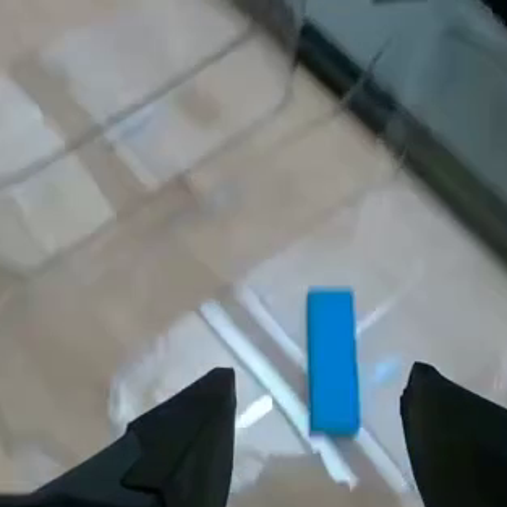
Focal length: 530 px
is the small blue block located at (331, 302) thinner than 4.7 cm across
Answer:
yep
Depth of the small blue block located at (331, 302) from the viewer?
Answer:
It's roughly 28.5 cm from the lens.
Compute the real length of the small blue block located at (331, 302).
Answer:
Around 7.7 cm, longest side.
